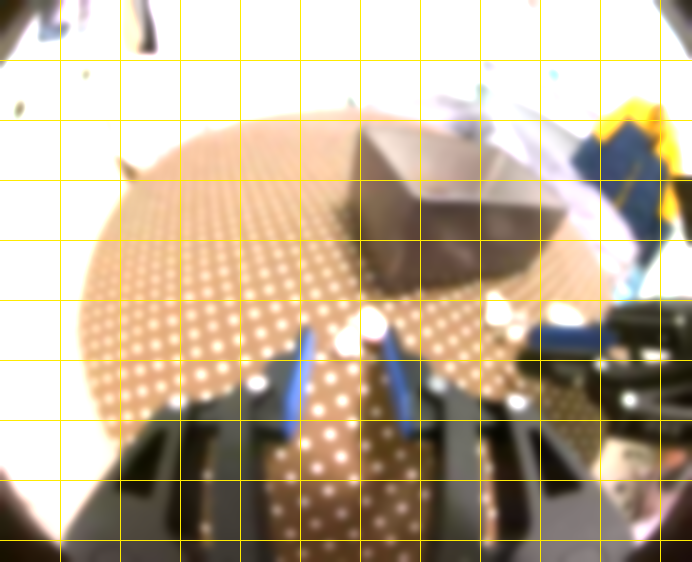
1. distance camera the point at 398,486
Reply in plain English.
The point at 398,486 sits about 8.3 centimetres away.
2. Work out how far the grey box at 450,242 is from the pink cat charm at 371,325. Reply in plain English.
Approximately 5.8 centimetres.
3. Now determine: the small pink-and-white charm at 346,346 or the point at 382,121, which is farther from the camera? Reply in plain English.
The point at 382,121 is further away.
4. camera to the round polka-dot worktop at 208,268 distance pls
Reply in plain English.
The camera is 14.6 centimetres from the round polka-dot worktop at 208,268.
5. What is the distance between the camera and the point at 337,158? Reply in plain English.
26.4 centimetres or so.
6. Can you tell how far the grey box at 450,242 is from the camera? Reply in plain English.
It's about 13.0 centimetres away.
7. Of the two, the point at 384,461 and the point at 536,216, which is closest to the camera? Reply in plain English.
Looks like the point at 384,461.
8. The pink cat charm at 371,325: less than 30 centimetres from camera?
yes
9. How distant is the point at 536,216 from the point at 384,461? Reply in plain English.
I'd say 15.7 centimetres.
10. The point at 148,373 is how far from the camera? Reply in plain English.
The depth is 9.7 centimetres.
